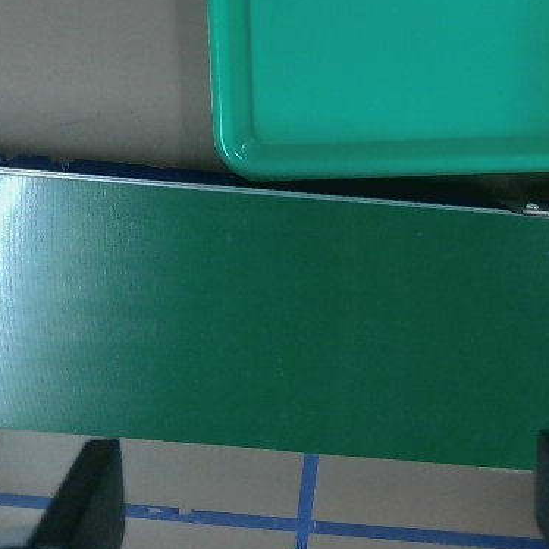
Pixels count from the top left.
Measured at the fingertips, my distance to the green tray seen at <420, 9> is 33.1cm.
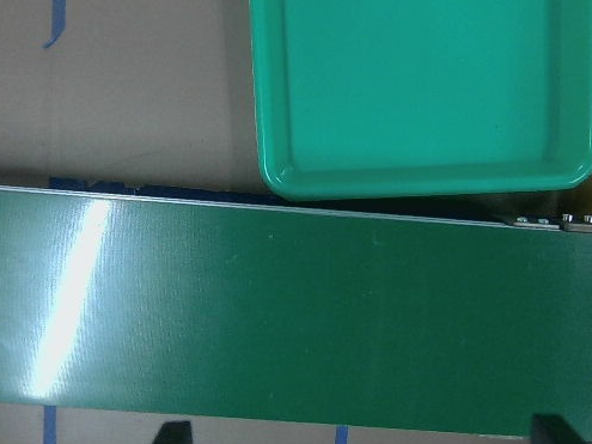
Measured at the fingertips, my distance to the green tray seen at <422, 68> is 32.4cm.
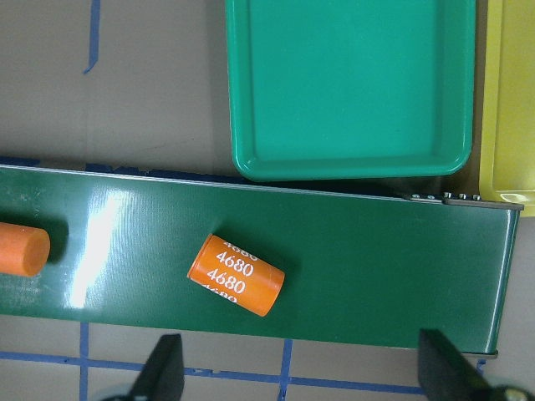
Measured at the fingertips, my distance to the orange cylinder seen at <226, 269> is 21.1cm.
